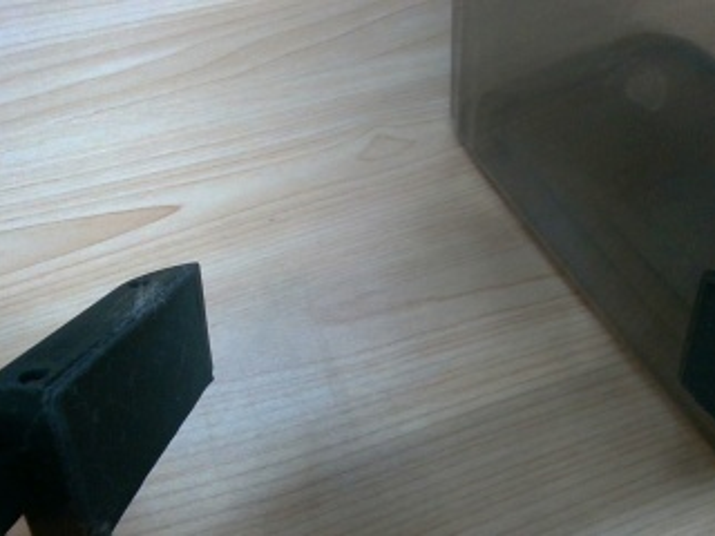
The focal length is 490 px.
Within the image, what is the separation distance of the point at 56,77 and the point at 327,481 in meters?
0.188

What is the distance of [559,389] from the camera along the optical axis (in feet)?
0.428

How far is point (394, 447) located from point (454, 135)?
0.113 m

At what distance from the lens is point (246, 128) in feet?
0.603

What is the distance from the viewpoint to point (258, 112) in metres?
0.187

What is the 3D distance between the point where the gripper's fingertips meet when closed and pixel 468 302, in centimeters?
3.6

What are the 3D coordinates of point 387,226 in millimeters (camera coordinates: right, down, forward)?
(10, -14, 160)

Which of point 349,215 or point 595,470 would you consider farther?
point 349,215

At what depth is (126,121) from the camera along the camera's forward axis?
0.617ft

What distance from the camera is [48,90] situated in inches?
7.79

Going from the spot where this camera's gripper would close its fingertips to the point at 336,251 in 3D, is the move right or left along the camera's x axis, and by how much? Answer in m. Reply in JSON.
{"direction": "left", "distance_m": 0.026}

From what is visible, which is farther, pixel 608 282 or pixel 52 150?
pixel 52 150

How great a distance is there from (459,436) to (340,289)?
0.055 meters

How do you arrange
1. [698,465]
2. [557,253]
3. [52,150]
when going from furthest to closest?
1. [52,150]
2. [557,253]
3. [698,465]

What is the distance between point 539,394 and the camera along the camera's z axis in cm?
13.0

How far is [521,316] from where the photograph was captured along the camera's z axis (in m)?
0.142

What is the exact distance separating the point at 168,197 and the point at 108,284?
35mm

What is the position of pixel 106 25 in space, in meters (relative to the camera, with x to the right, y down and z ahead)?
(-0.107, -0.104, 0.217)

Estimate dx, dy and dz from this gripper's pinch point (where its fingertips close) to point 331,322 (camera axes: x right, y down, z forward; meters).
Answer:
(-0.027, 0.009, 0.032)

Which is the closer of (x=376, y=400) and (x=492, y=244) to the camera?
(x=376, y=400)

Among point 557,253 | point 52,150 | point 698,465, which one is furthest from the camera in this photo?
point 52,150

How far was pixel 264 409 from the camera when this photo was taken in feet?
0.436

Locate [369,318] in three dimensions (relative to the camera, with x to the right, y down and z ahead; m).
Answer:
(0.004, 0.015, 0.144)

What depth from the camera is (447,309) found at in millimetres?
144

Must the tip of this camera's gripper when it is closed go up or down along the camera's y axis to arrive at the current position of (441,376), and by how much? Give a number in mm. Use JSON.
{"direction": "down", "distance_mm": 23}

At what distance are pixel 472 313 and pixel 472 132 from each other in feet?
0.216

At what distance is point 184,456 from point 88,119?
0.436 ft
